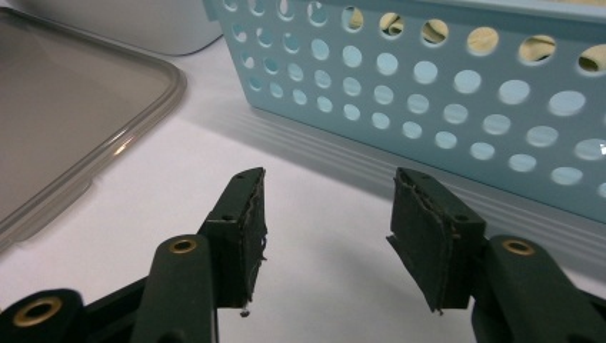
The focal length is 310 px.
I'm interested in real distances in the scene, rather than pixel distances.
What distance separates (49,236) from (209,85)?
0.423 feet

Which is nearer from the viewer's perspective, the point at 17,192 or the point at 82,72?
the point at 17,192

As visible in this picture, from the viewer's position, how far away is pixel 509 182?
134 millimetres

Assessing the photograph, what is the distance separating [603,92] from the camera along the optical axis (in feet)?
0.302

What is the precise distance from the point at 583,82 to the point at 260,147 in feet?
0.448

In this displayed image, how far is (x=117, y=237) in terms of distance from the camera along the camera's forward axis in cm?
14.7

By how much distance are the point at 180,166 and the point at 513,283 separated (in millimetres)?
160

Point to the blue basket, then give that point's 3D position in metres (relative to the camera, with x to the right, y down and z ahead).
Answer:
(429, 107), at (0.052, -0.026, 0.128)

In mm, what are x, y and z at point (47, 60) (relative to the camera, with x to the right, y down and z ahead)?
(-215, -94, 261)

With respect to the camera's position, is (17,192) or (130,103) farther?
(130,103)

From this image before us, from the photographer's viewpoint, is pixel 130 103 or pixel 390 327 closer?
pixel 390 327

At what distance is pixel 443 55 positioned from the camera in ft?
0.355

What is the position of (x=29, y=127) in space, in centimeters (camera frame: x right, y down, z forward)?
(-18.2, -2.9, 20.6)

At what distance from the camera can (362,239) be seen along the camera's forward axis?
0.135 metres

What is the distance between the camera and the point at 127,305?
6.1 centimetres

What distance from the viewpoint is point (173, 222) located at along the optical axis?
150mm

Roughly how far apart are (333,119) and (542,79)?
0.293 feet

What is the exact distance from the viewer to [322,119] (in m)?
0.169
